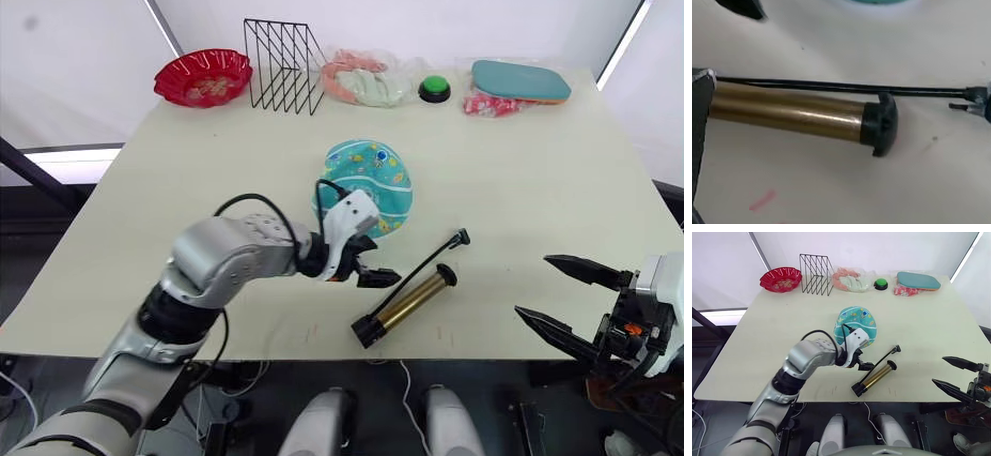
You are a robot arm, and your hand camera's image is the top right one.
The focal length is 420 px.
* **the spot at pixel column 795, row 132 distance from viewpoint:** 302 millimeters.
* **the spot at pixel column 817, row 119 observed depth:** 281 millimeters.
* **depth to the spot at pixel column 843, row 23:** 371 millimeters.
* **estimated 3D distance, the spot at pixel column 940, row 148 to the spot at pixel column 928, row 111:** 31 millimeters.
* **more distant: the spot at pixel column 808, row 106 or the spot at pixel column 859, row 18:** The spot at pixel column 859, row 18.
* **direct distance the spot at pixel column 859, row 18–the spot at pixel column 795, row 132:** 133 millimeters.
